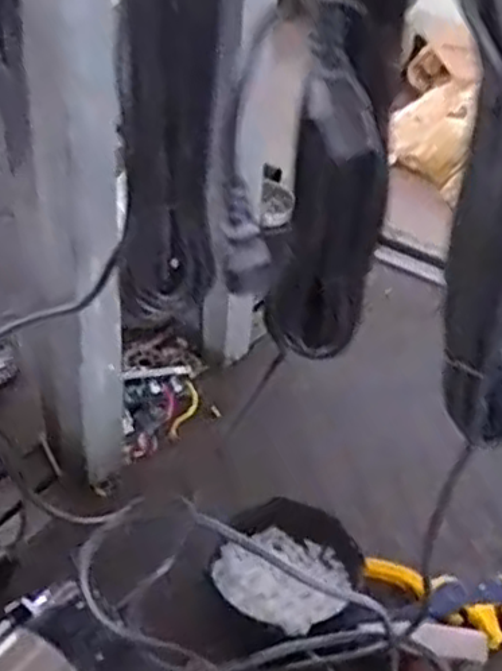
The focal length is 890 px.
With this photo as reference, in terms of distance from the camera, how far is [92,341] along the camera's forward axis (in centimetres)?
75.2

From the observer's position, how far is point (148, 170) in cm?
58.7

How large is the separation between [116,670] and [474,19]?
1.718 feet

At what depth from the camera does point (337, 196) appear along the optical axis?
513mm

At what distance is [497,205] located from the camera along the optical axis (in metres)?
0.439

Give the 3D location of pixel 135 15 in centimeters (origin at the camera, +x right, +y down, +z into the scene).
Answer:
(-6.4, -17.9, 51.2)

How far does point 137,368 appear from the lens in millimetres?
1032

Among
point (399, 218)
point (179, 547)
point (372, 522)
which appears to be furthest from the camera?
point (399, 218)

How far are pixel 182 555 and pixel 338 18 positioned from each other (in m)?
0.526

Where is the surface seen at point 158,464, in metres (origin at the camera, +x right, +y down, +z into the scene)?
(-0.099, 0.137, 0.953)

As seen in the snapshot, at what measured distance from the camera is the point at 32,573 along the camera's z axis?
782 millimetres

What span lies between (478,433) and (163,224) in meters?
0.254

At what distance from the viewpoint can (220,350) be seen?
1.081m

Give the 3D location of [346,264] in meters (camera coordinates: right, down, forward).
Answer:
(0.061, -0.045, 0.565)

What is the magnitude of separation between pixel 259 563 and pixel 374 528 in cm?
15.1

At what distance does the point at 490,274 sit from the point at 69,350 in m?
0.418

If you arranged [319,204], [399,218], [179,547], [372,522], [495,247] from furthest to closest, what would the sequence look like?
[399,218] → [372,522] → [179,547] → [319,204] → [495,247]

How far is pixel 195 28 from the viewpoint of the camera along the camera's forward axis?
518mm

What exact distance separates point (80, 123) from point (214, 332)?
401 millimetres

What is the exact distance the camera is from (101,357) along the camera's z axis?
0.787 m

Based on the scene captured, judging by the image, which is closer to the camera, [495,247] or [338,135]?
[338,135]

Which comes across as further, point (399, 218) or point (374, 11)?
point (399, 218)

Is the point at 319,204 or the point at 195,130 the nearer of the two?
the point at 319,204
